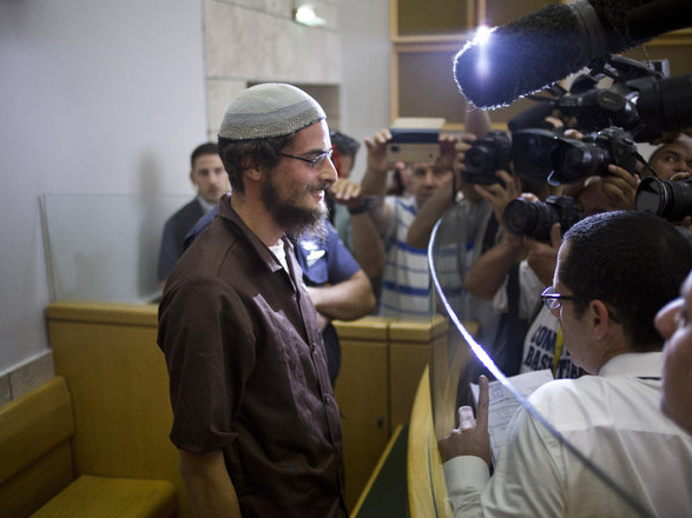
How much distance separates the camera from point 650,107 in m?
0.78

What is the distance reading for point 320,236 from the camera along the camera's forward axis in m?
1.61

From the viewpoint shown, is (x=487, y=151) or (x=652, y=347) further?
(x=487, y=151)

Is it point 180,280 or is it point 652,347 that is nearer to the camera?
point 652,347

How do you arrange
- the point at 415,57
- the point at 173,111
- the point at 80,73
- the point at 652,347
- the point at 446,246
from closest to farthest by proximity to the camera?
the point at 652,347 < the point at 446,246 < the point at 80,73 < the point at 173,111 < the point at 415,57

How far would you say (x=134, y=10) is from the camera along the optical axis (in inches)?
112

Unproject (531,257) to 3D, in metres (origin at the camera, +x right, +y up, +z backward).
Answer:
(0.45, 0.00, -1.51)

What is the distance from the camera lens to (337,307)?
1.87 metres

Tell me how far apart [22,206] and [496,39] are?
6.26ft

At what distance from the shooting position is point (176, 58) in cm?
322

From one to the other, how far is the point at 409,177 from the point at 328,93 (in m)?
2.69

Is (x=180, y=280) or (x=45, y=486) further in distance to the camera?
(x=45, y=486)

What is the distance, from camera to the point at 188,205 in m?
2.84

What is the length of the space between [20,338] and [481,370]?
193 cm

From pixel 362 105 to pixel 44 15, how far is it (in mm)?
3464

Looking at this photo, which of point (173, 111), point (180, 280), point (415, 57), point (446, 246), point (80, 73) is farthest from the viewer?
point (415, 57)

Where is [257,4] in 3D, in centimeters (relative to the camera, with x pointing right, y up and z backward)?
(-57, 165, -399)

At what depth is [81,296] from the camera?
2466mm

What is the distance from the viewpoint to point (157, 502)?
7.42 ft

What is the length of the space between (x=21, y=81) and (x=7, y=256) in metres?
0.62

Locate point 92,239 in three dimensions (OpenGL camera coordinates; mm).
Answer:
(-1045, 80, -2548)

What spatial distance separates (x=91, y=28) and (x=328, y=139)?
1636mm

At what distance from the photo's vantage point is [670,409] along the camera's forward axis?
0.63 meters
